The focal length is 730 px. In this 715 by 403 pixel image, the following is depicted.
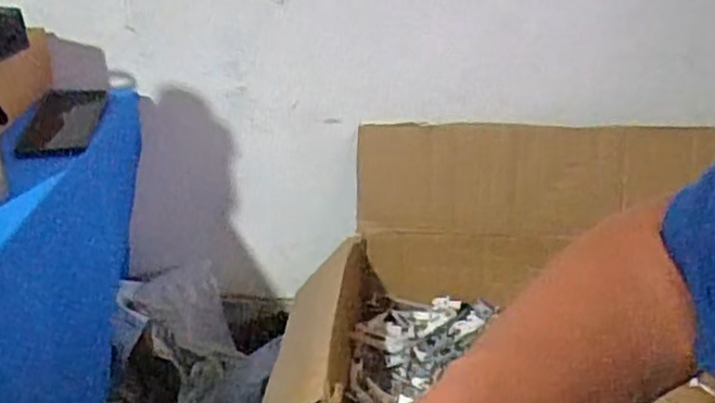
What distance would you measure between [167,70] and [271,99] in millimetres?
142

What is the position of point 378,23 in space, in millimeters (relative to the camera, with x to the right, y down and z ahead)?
(26, -224, 904)

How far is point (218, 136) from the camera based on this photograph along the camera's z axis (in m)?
0.98

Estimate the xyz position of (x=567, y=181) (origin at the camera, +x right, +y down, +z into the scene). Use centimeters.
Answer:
(26.6, -2.6, 93.7)

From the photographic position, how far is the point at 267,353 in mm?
1070

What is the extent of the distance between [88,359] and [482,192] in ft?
1.82

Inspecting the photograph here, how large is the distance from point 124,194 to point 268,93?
0.782 feet

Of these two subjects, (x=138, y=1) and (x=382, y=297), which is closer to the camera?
(x=138, y=1)

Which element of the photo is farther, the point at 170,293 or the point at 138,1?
the point at 170,293

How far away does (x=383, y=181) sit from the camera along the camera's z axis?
37.71 inches

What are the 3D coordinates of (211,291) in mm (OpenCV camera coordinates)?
(-209, 128, 1037)

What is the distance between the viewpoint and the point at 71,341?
93.0 cm

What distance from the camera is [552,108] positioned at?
37.70 inches

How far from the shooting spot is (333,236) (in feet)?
3.60

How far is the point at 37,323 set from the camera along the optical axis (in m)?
0.91

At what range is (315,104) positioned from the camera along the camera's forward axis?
3.182 ft

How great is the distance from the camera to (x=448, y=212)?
0.98 metres

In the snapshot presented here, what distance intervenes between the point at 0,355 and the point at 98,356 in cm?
12.0

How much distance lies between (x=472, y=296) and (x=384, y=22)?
1.291ft

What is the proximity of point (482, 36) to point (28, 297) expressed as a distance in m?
0.66
